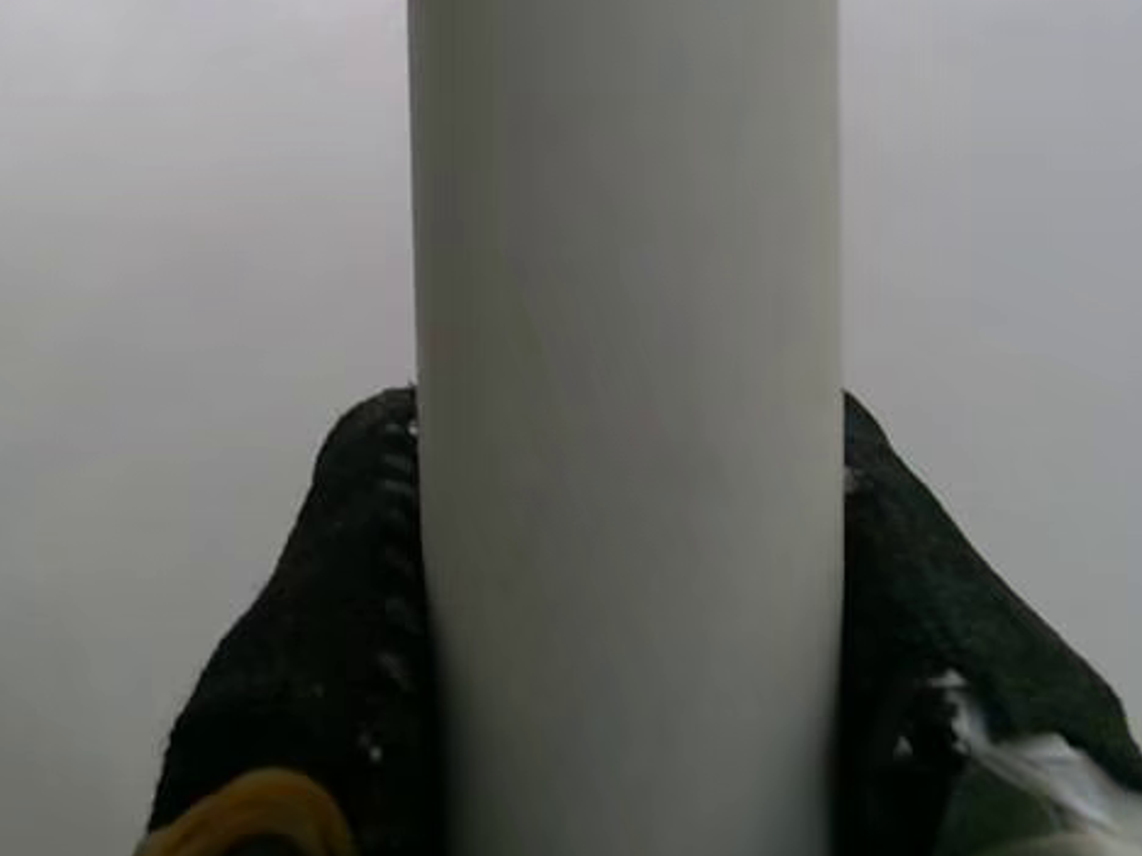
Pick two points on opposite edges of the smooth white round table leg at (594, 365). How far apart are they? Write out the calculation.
True size ≈ 2.7 cm
Edges: (417, 367), (840, 363)
Apparent size = √((840 − 417)² + (367 − 363)²) = 423 px
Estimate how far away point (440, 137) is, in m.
0.062
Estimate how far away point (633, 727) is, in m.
0.058
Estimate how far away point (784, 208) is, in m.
0.059
